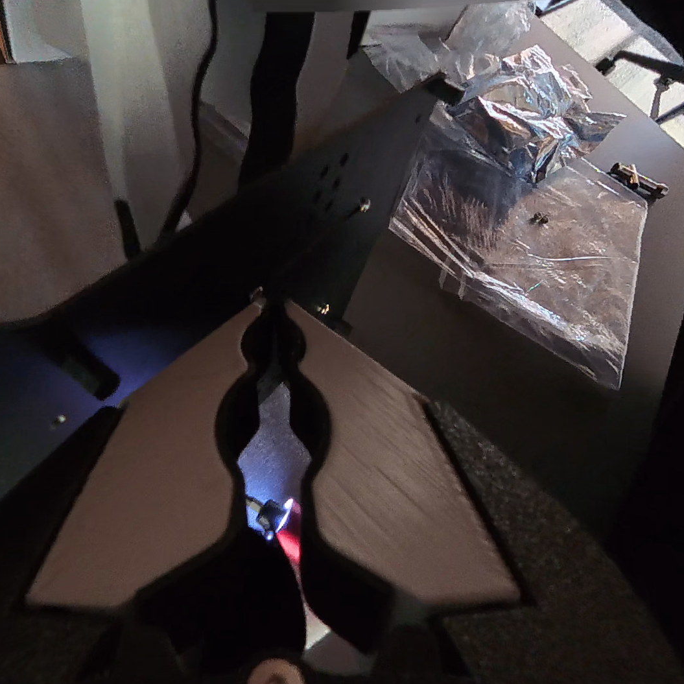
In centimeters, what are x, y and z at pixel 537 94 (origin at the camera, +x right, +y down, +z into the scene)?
(14.2, -18.4, 41.7)

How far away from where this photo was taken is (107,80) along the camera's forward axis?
0.338 ft

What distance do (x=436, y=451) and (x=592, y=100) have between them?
19.53 inches

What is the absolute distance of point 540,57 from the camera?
1.440 ft

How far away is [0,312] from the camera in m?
0.203

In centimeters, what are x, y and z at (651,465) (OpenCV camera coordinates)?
(14.6, 6.1, 27.0)

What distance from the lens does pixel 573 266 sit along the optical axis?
1.212 ft

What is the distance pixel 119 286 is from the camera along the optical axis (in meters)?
0.094

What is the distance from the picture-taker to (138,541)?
0.220 ft

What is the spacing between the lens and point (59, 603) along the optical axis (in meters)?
0.059

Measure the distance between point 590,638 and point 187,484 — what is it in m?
0.055

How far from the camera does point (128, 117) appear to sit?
0.345ft

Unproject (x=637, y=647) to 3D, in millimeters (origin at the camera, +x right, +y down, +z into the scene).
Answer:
(33, 35, 63)

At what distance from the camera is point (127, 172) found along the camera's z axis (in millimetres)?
111

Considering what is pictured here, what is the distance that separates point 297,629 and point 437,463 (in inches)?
5.81
